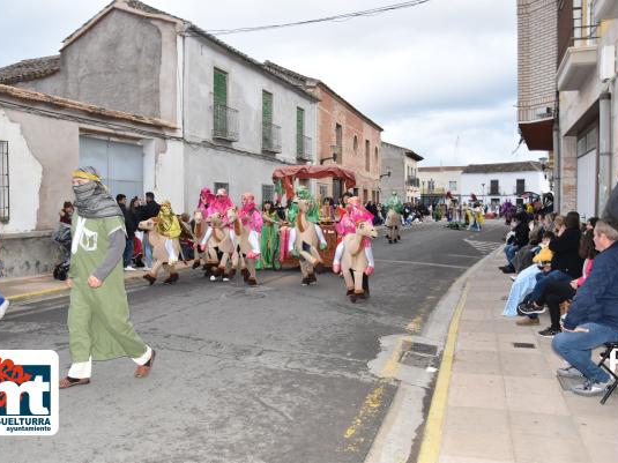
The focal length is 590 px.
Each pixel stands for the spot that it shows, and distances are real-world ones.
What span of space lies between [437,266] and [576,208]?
155 inches

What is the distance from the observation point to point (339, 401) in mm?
4718

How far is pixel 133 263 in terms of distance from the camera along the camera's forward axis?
14.3 metres

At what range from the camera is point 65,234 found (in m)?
11.5

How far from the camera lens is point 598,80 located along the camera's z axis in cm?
1009

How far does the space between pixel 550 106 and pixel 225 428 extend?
16.5 m

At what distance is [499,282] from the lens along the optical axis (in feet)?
38.8

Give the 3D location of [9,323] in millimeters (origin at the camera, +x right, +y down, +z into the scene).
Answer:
(-3859, 1192, 7485)

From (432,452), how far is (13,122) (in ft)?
36.3

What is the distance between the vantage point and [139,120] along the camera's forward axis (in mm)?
15348

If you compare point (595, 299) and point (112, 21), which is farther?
point (112, 21)

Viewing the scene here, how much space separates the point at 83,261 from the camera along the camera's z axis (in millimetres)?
4973

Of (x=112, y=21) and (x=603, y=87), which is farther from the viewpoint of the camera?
(x=112, y=21)

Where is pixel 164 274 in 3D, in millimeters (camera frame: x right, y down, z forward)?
(-3135, 928, 12674)

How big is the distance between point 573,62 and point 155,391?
30.6ft

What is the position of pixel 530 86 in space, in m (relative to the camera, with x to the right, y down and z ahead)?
(6.71, -4.41, 17.92)

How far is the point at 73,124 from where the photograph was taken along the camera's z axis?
13264 millimetres

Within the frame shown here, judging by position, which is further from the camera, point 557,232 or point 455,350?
point 557,232

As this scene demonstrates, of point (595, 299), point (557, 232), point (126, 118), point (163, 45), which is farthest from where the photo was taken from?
point (163, 45)

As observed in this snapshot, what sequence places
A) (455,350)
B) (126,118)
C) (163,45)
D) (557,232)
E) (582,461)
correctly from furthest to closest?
(163,45), (126,118), (557,232), (455,350), (582,461)

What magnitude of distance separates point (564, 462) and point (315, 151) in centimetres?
2585

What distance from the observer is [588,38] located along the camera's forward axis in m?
10.8

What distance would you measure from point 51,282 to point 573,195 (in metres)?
12.7
